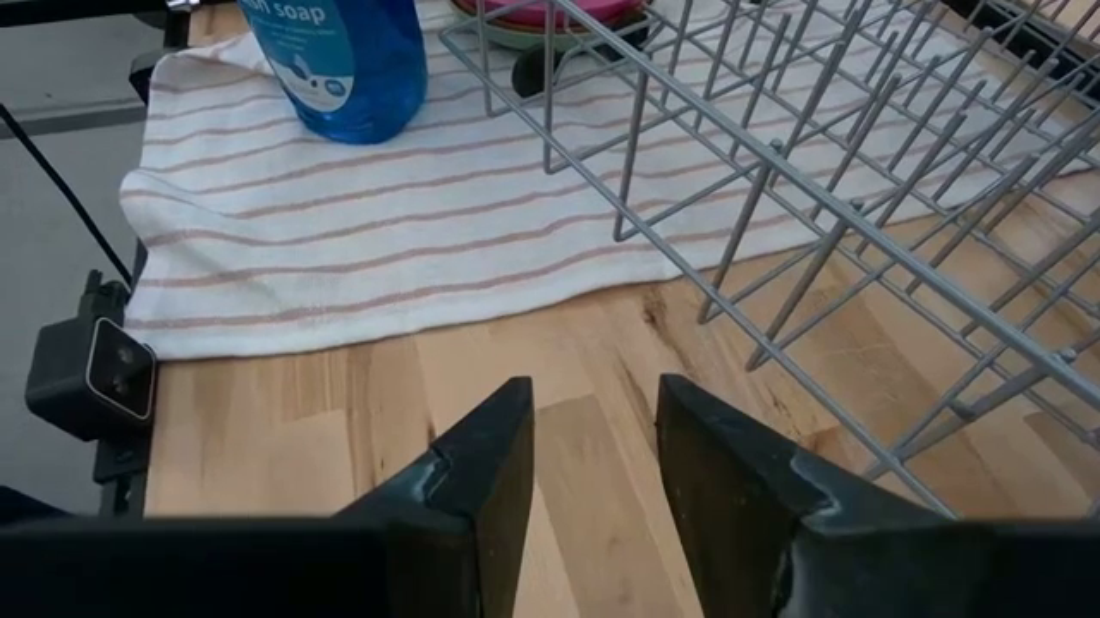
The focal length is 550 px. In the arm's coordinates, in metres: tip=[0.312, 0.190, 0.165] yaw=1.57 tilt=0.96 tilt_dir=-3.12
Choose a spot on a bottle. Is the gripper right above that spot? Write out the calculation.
Bottle: at (341, 45)
Spot straight below the gripper: (585, 558)
Error right in the picture ≈ -0.148 m
Error up in the picture ≈ 0.285 m
Picture right, in the arm's axes = (cos(yaw), sin(yaw)) = (cos(1.57), sin(1.57)) = (0.001, 1.000)
Picture up, in the arm's axes = (-sin(yaw), cos(yaw)) = (-1.000, 0.001)
Move = error right × picture right + error up × picture up = -0.148 × (0.001, 1.000) + 0.285 × (-1.000, 0.001) = (-0.285, -0.148) m
Goal = tip + move = (0.312, 0.190) + (-0.285, -0.148) = (0.027, 0.042) m
Length of the move = √((-0.285)² + (-0.148)²) = 0.321 m
Lined up (within 0.02 m)? 0.321 ≥ 0.02, so no
